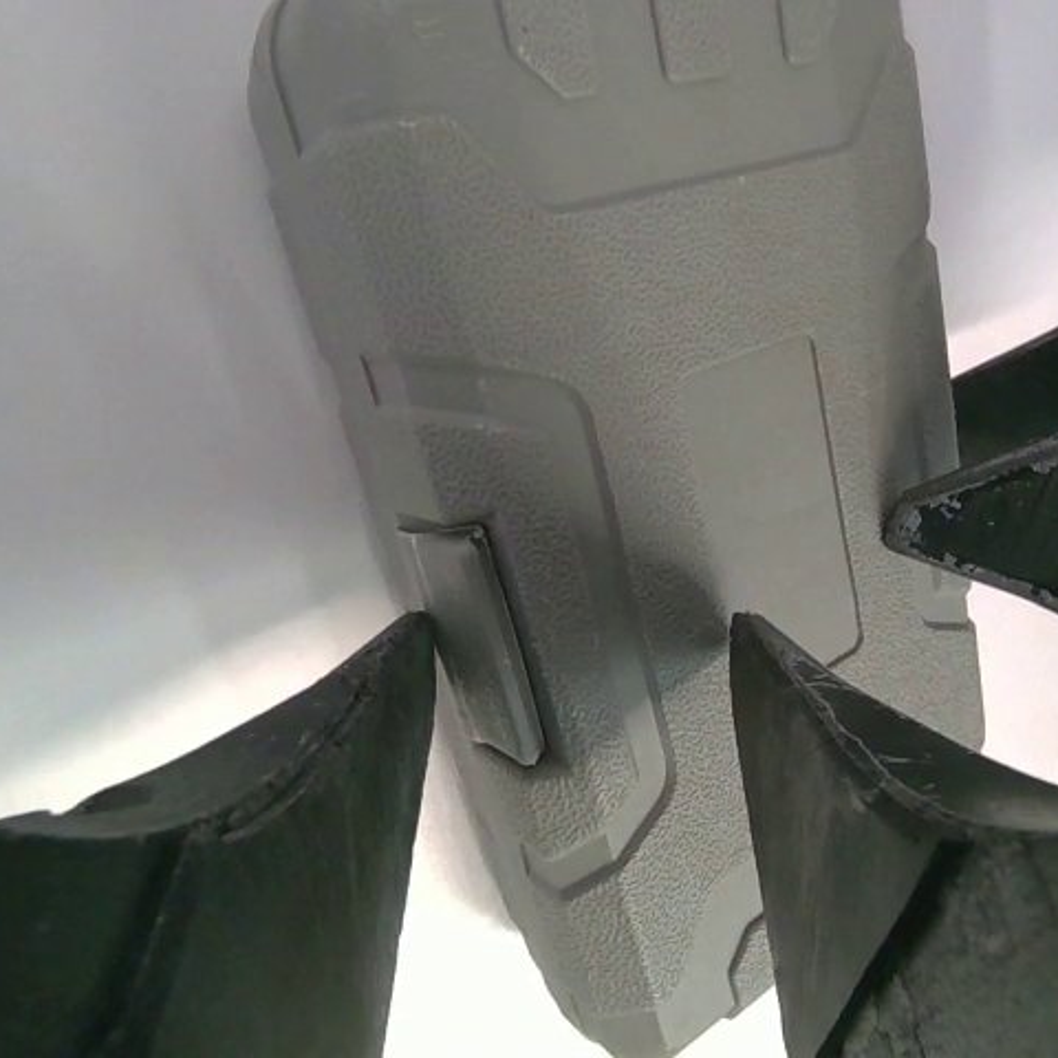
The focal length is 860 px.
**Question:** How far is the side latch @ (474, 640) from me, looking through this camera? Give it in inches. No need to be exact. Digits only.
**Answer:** 5

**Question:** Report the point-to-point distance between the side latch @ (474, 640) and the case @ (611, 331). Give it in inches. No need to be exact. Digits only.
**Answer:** 2

